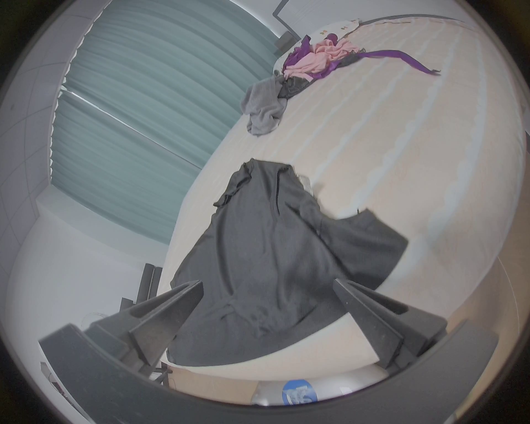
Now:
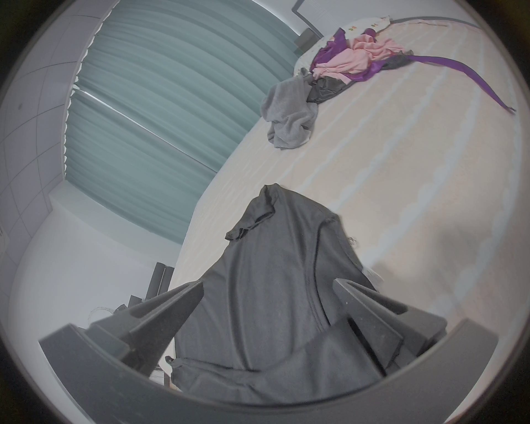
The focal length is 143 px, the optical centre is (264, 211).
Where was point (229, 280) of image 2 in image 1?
[217, 235]
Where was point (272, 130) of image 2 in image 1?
[250, 122]
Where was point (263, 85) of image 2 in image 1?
[243, 85]
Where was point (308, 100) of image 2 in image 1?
[279, 96]
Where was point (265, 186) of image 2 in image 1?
[244, 163]
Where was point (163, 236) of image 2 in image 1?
[151, 236]
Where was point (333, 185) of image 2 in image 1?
[290, 151]
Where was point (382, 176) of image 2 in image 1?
[320, 138]
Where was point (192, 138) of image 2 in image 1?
[177, 137]
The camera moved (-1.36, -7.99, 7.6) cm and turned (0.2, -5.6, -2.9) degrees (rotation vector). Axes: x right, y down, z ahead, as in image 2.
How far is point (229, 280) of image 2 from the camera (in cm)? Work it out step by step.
Match in image 1: (217, 235)
Lens distortion: too large to triangulate
Depth ≈ 25.2 cm
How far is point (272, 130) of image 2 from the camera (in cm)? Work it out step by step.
Match in image 1: (250, 122)
Lens distortion: too large to triangulate
Depth ≈ 43.1 cm
